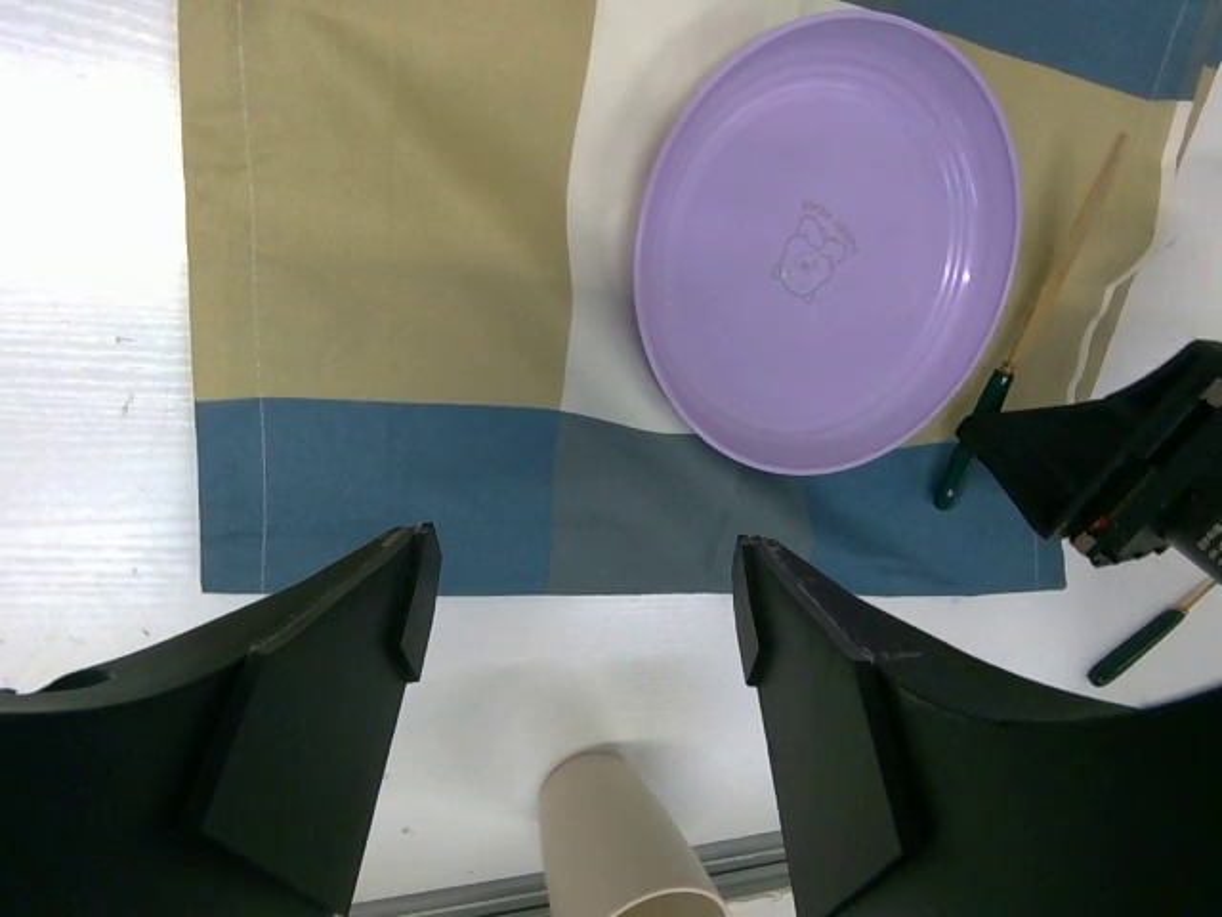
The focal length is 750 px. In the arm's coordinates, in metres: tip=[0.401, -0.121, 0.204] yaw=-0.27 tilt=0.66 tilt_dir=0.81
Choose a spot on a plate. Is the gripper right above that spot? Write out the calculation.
Plate: at (829, 230)
Spot straight below the gripper: (448, 377)
Offset right in the image ≈ 0.178 m
Offset up in the image ≈ 0.060 m
Image right, in the arm's axes = (cos(yaw), sin(yaw)) = (cos(-0.27), sin(-0.27)) = (0.964, -0.267)
Image up, in the arm's axes = (-sin(yaw), cos(yaw)) = (0.267, 0.964)
Move = offset right × image right + offset up × image up = 0.178 × (0.964, -0.267) + 0.060 × (0.267, 0.964) = (0.188, 0.010) m
Goal = tip + move = (0.401, -0.121) + (0.188, 0.010) = (0.589, -0.111) m
Distance to move = √(0.188² + 0.010²) = 0.188 m
Lined up (within 0.02 m)? 0.188 ≥ 0.02, so no
